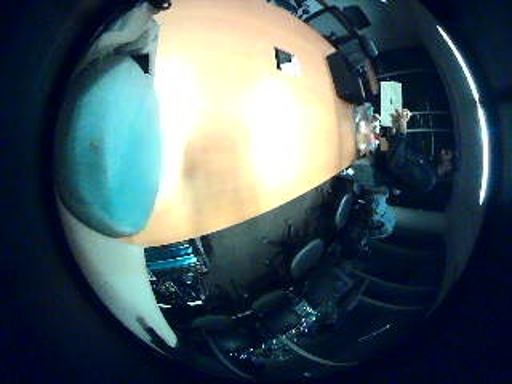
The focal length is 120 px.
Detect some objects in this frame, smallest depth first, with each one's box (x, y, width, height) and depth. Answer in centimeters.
black monitor: [326, 51, 39, 53]; 69.3 cm
black chair: [290, 238, 35, 42]; 106.2 cm
black chair: [334, 192, 20, 38]; 148.4 cm

